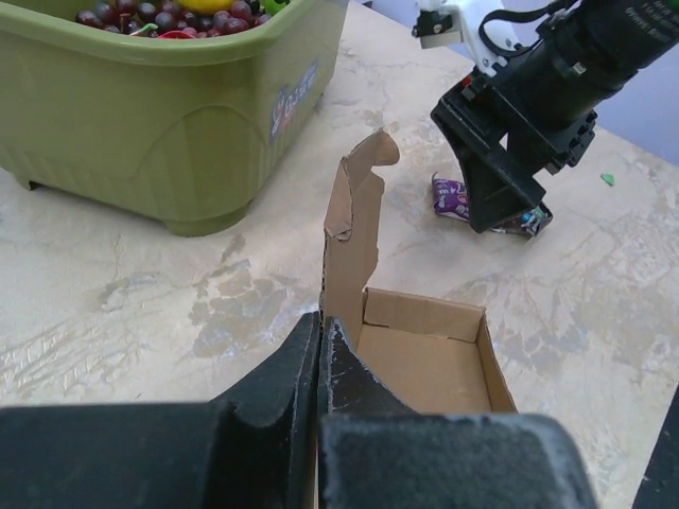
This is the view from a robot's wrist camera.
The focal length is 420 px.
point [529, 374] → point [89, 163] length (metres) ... 0.35
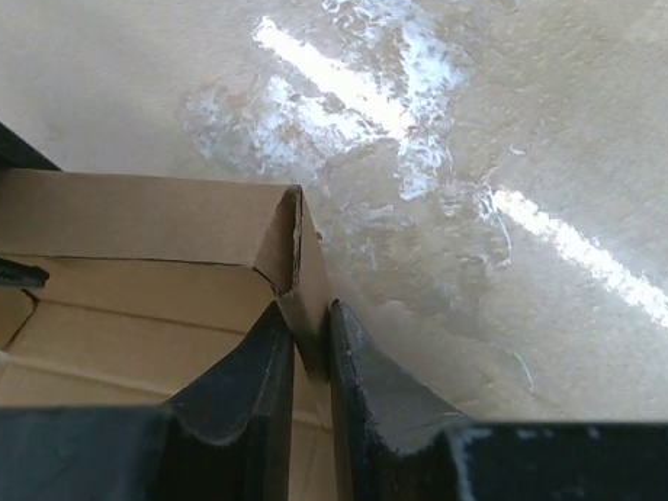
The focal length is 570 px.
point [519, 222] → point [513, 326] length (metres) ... 0.03
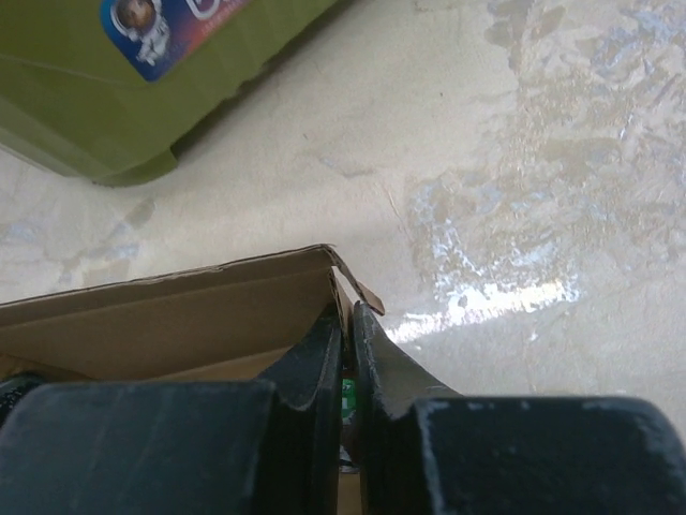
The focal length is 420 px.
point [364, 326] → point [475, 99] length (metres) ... 0.18
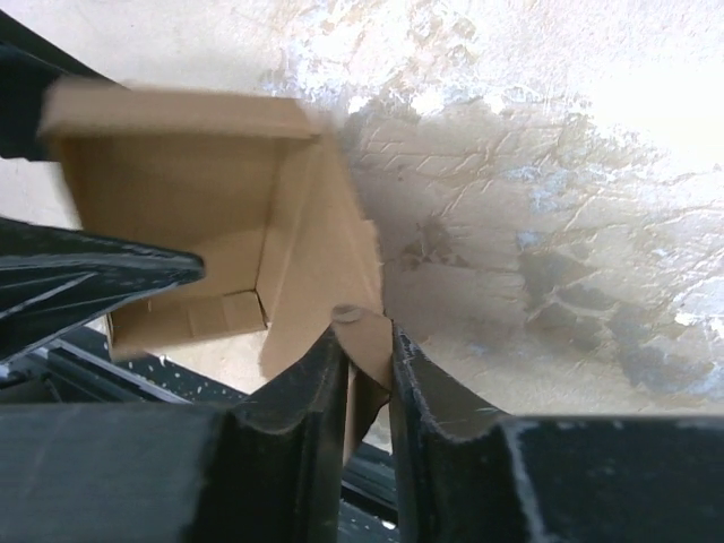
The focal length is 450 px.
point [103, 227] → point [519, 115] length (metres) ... 0.17
